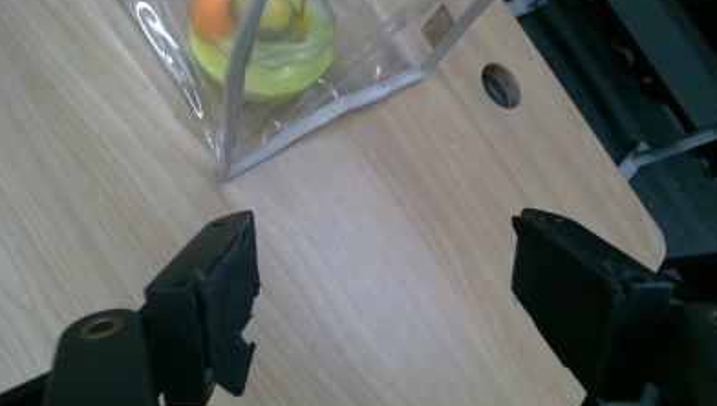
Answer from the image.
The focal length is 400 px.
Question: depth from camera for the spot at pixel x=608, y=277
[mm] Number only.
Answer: 68

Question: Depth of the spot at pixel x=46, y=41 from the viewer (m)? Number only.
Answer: 0.225

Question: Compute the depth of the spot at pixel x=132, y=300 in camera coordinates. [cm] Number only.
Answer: 20.9

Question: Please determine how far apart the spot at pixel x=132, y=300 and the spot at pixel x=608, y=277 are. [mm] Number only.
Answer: 219

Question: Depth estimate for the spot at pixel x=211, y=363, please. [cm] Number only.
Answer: 6.9

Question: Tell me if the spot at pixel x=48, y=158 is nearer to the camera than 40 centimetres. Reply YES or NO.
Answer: YES

